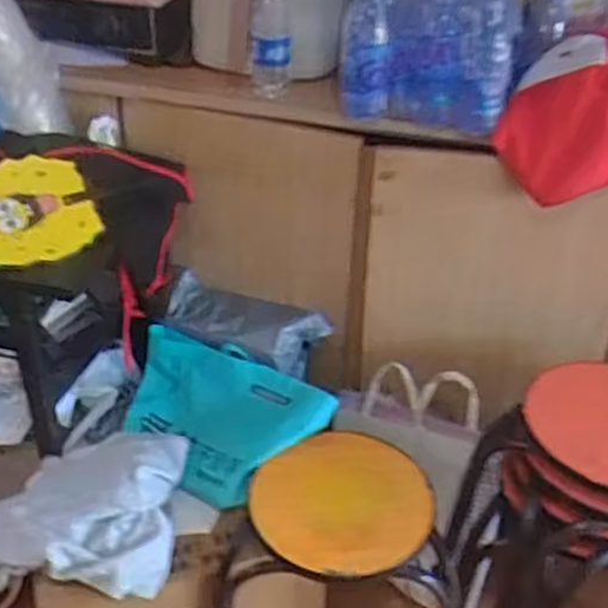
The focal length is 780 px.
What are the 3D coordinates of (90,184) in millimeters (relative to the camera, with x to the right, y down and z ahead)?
(-322, -180, 1187)

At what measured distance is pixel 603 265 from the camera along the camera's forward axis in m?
1.256

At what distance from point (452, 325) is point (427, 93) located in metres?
0.400

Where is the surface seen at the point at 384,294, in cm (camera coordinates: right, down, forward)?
(13.2, -1.6, 128.2)

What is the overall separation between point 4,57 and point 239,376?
0.614 m

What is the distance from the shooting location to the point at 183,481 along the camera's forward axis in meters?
1.277

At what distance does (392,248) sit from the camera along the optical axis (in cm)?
123.1

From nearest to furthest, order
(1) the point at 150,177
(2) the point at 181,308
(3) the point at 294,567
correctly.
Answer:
(3) the point at 294,567, (1) the point at 150,177, (2) the point at 181,308

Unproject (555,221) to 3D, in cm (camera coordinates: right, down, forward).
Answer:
(39.3, -12.9, 120.5)

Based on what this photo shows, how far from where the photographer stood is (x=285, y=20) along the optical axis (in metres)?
1.177

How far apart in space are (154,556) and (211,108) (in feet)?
2.298

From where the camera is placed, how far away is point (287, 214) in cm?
136.4

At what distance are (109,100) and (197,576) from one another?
788 mm

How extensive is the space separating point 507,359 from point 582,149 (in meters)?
0.401

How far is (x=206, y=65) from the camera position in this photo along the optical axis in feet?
4.429

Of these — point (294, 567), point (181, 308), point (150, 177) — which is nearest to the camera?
point (294, 567)

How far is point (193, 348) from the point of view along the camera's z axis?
1368 mm

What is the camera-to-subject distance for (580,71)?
1.097 meters

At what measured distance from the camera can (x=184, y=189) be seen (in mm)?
1276

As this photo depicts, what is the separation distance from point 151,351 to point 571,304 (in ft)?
2.412

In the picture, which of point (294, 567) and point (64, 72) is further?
point (64, 72)

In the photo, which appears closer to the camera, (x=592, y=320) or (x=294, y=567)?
(x=294, y=567)

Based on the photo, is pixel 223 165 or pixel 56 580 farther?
pixel 223 165
